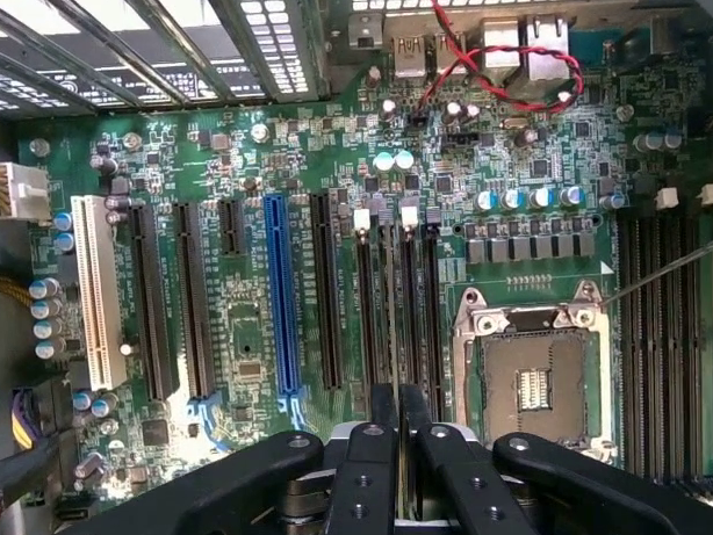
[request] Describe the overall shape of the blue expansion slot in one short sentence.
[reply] The blue slot is a long, narrow, straight bar.
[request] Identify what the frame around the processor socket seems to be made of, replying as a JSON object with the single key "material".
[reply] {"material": "metal"}
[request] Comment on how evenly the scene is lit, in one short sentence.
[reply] The lighting is uneven, with a very bright area at the top left and darker areas along the edges.
[request] How far apart, point to point, are the empty processor socket seen at (528, 382) and the motherboard seen at (280, 173)? A rough figure will do.
[reply] 155 mm
